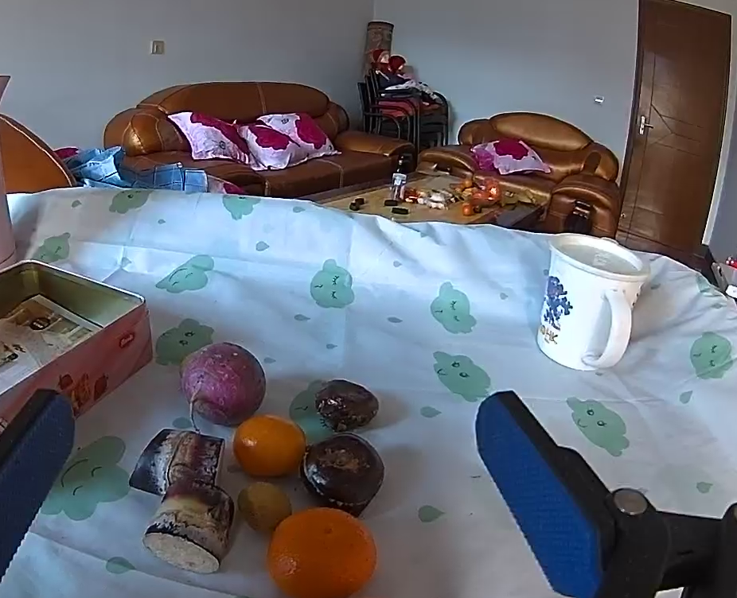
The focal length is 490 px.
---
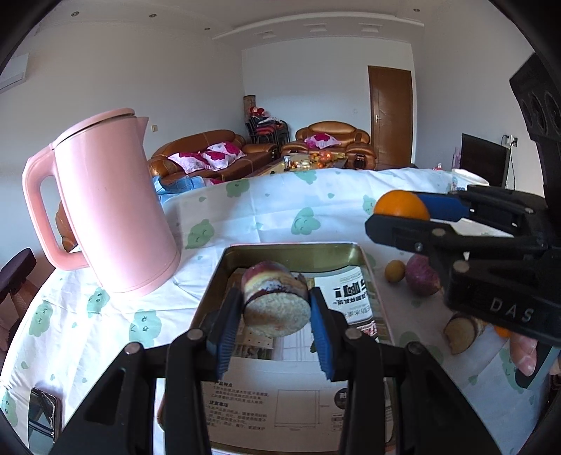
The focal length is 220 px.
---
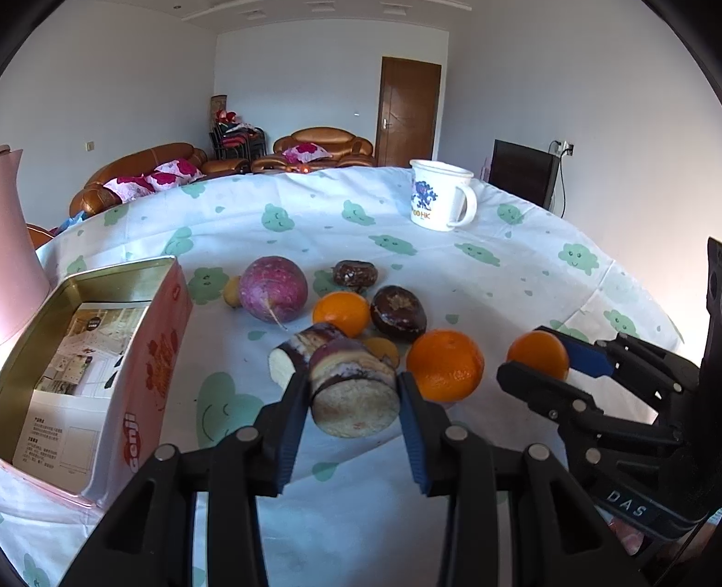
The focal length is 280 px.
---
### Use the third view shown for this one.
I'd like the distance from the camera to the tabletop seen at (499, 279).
1.0 ft

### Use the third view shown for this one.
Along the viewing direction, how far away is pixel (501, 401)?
0.5 ft

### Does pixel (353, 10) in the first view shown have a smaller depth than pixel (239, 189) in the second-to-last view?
no

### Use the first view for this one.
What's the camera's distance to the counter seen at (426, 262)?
1.6 ft

